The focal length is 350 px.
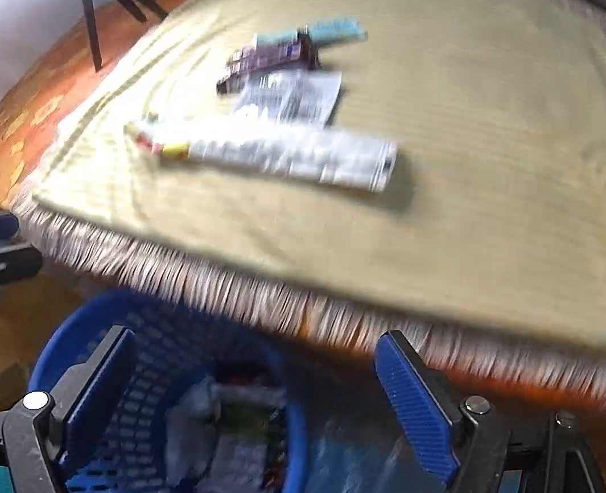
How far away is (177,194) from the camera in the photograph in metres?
0.22

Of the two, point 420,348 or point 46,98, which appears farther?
point 46,98

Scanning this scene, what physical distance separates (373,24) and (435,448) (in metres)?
0.35

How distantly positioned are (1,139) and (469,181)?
0.64 m

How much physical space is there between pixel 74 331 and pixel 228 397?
0.661ft

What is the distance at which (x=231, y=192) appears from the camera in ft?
0.71

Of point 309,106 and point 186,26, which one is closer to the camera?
point 309,106

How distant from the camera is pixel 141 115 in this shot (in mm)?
279

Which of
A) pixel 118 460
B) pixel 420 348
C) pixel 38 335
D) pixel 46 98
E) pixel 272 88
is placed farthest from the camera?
pixel 38 335

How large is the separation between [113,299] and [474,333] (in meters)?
0.27

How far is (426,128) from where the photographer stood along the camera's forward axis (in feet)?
0.70

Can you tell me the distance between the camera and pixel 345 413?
41.0 centimetres

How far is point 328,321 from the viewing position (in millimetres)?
173

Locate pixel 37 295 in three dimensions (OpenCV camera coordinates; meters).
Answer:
(-0.587, 0.118, 0.612)

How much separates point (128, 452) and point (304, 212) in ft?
1.15

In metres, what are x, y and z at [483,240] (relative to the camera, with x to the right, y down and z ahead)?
(0.099, -0.002, 0.173)

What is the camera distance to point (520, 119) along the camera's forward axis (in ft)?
0.68

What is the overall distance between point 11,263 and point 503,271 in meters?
0.25

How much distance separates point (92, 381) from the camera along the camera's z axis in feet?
0.24

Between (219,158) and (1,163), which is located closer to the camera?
(219,158)

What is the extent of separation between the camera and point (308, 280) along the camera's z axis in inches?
7.05

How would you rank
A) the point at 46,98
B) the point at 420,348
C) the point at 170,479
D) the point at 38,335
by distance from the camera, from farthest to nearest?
1. the point at 38,335
2. the point at 46,98
3. the point at 170,479
4. the point at 420,348

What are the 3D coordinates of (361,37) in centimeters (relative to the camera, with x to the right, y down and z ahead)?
(6.0, -19.0, 28.0)
